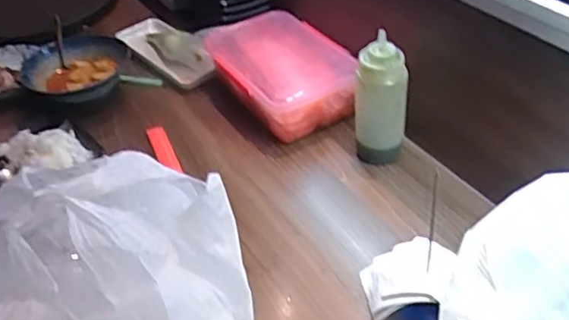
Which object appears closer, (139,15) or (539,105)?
(539,105)

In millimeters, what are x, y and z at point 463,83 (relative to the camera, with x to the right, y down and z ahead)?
(251, -107, 842)

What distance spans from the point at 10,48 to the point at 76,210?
2.294 feet

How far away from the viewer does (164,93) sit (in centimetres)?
102.4

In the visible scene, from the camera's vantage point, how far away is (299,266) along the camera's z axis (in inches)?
27.84

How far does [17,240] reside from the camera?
0.530m

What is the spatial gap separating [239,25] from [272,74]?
17.2 centimetres

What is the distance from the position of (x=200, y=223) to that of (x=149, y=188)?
0.225 feet

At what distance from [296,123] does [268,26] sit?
24.2 centimetres

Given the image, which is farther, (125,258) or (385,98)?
(385,98)

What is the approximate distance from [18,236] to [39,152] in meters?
0.331

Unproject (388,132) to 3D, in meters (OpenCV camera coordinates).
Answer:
(0.142, -0.038, 0.819)

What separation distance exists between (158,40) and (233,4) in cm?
16.2

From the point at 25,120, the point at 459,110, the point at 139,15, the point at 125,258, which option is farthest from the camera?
the point at 139,15

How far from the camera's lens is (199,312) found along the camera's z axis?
0.538m

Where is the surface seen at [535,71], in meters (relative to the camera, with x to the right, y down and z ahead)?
(0.324, -0.114, 0.771)

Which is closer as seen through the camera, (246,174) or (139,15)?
(246,174)

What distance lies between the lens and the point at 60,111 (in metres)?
0.957

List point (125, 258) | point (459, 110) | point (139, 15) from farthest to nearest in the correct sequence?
point (139, 15)
point (459, 110)
point (125, 258)

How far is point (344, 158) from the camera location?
864mm

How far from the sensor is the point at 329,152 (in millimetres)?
878

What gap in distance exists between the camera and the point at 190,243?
0.553 metres

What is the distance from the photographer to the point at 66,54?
3.368ft
